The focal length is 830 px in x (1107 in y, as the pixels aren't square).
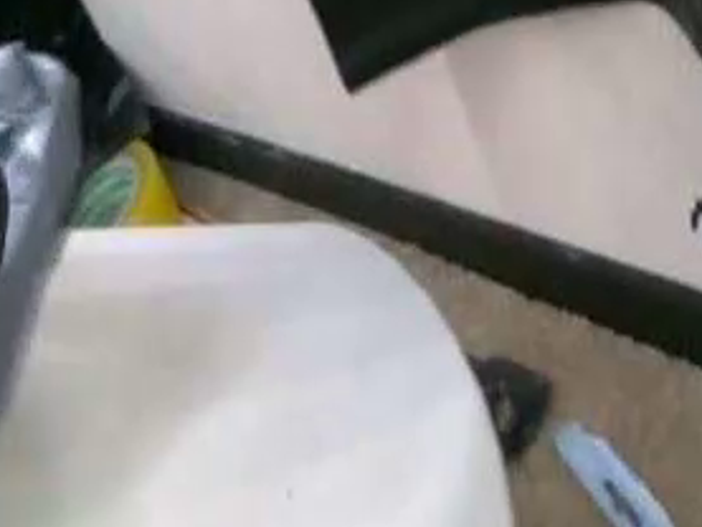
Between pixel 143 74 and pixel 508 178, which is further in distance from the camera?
pixel 143 74

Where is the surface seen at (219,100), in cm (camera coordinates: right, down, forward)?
(-12.9, -11.8, 78.2)

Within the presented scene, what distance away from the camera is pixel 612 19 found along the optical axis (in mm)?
431

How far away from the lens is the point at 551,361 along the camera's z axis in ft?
1.99

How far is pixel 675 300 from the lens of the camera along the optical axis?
533 millimetres

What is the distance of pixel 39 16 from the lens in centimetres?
85.0

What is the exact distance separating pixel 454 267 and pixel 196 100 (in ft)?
0.98

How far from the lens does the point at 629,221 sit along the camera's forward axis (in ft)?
1.70

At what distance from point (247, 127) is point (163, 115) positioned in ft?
0.45

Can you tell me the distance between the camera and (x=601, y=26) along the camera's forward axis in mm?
437

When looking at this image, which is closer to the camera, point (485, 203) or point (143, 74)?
point (485, 203)

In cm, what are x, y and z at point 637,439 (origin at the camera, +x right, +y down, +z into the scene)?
(17.9, 8.2, 55.0)

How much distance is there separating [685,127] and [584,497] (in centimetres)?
19.5

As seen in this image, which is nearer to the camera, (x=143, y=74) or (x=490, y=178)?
(x=490, y=178)

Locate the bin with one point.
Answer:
[224,500]

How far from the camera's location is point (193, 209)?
2.875 ft

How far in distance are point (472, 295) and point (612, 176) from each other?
18.2 centimetres

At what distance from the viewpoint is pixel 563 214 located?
554mm
